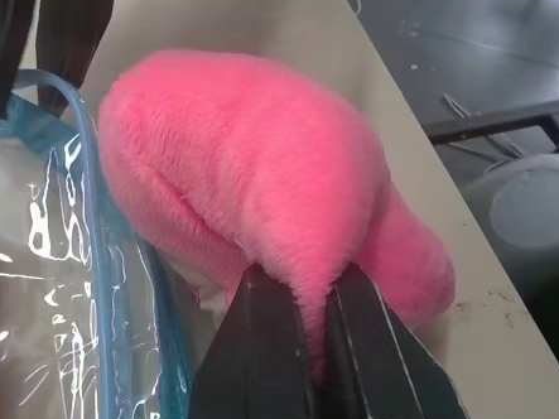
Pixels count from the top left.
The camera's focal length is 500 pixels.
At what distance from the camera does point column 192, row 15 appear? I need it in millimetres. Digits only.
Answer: 231
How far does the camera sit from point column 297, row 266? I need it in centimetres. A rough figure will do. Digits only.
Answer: 7
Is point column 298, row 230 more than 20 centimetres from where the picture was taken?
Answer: Nope
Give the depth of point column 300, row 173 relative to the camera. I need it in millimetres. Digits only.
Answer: 82
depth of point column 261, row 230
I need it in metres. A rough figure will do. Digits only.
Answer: 0.08
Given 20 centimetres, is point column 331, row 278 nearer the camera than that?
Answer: Yep
